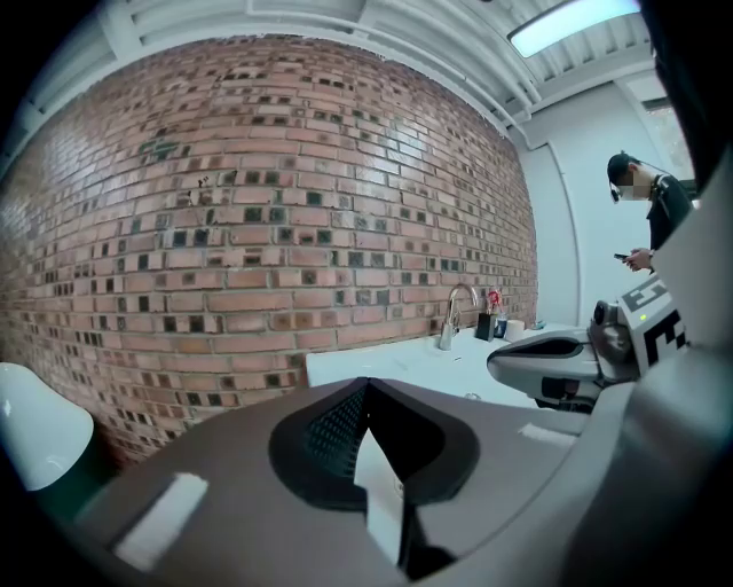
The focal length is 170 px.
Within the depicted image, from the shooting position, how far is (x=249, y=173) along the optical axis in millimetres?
395

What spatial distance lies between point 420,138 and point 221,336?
1.095 m

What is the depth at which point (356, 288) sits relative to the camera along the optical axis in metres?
0.541

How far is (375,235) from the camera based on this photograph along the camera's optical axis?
55.7 cm

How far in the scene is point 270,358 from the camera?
17.72 inches

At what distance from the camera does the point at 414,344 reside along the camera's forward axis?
61.7 centimetres

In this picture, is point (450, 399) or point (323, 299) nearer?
point (450, 399)

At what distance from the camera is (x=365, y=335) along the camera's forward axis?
56.2cm

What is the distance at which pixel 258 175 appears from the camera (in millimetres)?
406

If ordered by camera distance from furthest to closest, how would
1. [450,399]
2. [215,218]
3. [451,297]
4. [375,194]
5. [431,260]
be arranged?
[431,260] > [451,297] > [375,194] > [215,218] > [450,399]

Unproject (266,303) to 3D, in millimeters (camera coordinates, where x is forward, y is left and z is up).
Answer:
(441, 276, -30)

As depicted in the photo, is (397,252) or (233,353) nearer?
(233,353)

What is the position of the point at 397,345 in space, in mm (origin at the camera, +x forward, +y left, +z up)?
(596, -115, -190)

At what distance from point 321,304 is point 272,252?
0.669ft

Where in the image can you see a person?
(665, 214)

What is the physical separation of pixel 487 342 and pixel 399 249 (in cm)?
58.5

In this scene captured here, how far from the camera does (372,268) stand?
559mm

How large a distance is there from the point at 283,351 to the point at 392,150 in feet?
2.694
